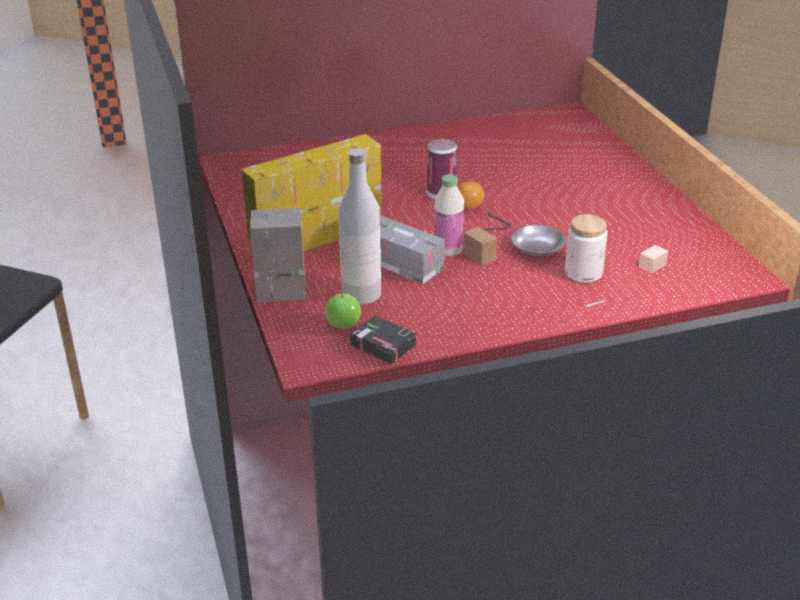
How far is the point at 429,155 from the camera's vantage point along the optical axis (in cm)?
237.3

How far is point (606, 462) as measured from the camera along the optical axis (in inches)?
70.53

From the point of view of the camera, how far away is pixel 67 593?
8.580 ft

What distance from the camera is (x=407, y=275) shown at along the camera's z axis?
2.156 m

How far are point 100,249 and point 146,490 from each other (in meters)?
1.306

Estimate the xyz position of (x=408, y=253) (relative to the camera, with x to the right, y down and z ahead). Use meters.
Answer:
(0.017, -0.090, 2.126)

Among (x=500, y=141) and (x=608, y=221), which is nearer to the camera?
(x=608, y=221)

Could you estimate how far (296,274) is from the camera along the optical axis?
206.5 centimetres

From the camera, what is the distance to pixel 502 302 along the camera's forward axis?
2086 mm

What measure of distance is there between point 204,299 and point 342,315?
13.18 inches

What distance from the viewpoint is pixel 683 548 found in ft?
6.497

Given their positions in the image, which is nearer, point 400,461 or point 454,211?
point 400,461

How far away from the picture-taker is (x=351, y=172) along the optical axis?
1961mm

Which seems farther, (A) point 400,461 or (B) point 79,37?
(B) point 79,37

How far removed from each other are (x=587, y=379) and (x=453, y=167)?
837mm

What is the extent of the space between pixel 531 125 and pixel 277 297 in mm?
967

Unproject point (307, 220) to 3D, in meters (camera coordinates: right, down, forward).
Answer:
(-0.187, -0.161, 2.215)

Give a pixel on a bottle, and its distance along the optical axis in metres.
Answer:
(359,235), 2.002 metres
